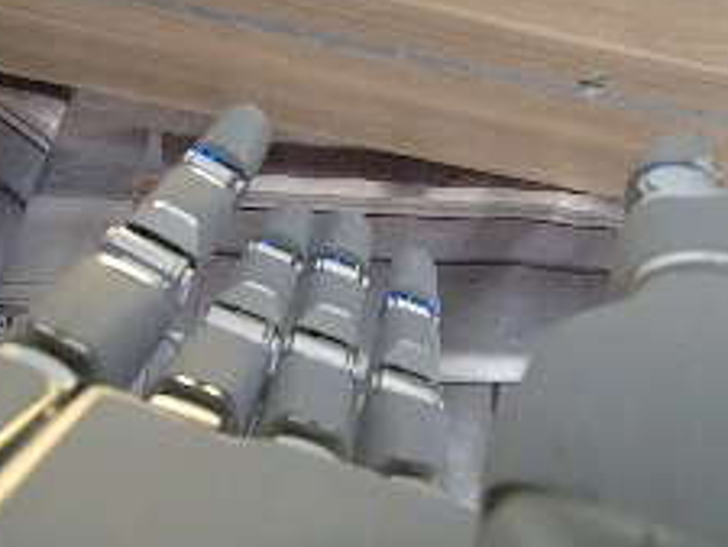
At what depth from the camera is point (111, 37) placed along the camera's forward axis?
62.4 cm

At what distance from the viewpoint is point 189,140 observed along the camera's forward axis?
2.613ft

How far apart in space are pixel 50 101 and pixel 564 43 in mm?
556

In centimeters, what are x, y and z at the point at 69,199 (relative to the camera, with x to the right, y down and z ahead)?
(-30.1, -7.0, 77.6)

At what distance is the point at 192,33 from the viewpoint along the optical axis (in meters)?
0.583

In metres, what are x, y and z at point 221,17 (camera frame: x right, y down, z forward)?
(-0.102, -0.173, 0.540)

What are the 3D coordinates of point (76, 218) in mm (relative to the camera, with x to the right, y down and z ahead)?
(-293, -52, 772)

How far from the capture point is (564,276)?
0.796 metres

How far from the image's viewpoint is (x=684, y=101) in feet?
1.714

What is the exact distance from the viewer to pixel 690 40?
43.1 centimetres

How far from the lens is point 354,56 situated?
0.562 m

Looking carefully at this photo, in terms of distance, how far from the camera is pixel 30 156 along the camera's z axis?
2.517 feet

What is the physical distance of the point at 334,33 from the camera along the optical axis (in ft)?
1.731
